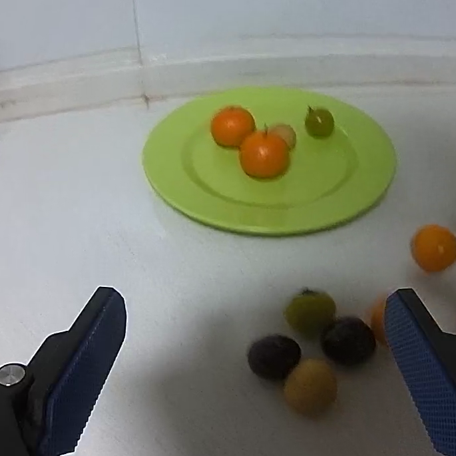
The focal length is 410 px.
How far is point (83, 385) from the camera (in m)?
0.08
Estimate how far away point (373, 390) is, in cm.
19.9
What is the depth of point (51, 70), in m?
0.43
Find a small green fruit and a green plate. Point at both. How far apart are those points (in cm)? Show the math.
Small green fruit: pixel (319, 122), depth ≈ 37.9 cm
Green plate: pixel (192, 192), depth ≈ 31.3 cm
Gap in the image plane ≈ 12.6 cm
Depth gap = 37.9 − 31.3 = 6.6 cm
Total distance = √(gap in the image plane² + depth gap²) = √(12.6² + 6.6²) = 14.2 cm
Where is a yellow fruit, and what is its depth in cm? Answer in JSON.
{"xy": [311, 387], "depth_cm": 18.1}
